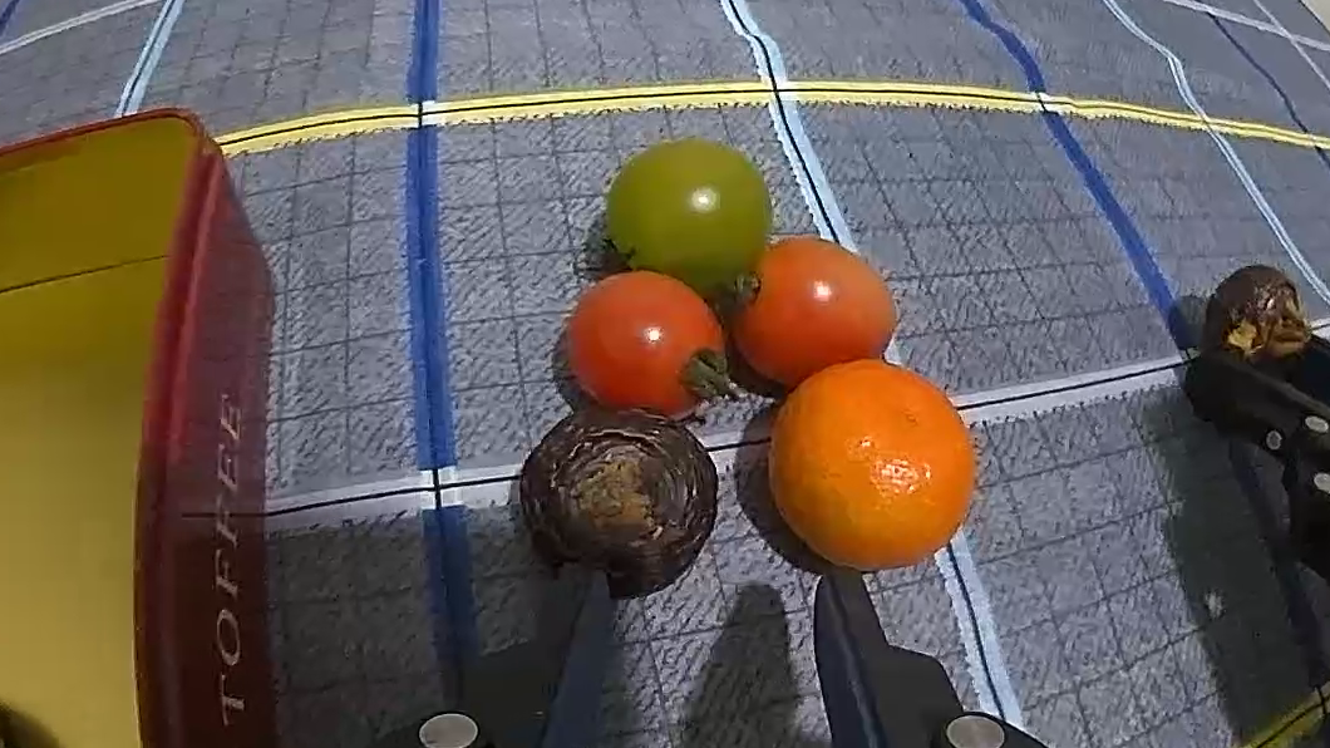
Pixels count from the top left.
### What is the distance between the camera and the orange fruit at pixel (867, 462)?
About 13.1 cm from the camera.

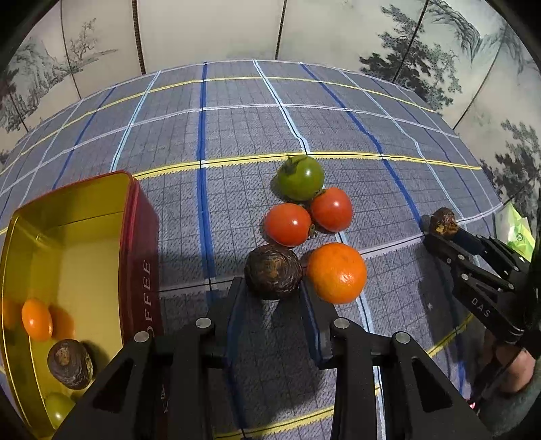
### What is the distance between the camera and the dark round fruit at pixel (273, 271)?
About 11.4 cm from the camera.

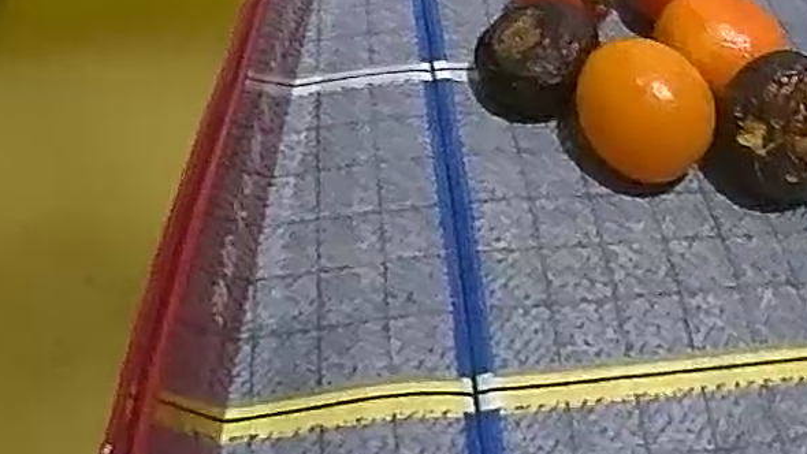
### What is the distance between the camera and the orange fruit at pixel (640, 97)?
About 19.9 cm from the camera.

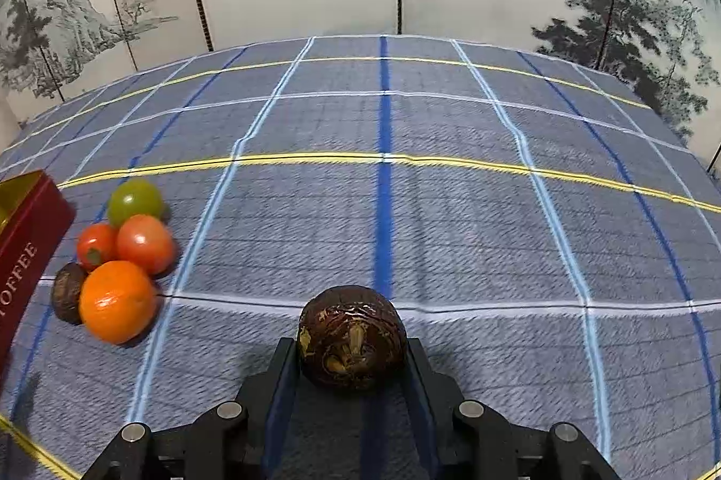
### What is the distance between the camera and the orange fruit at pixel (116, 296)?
About 11.9 cm from the camera.

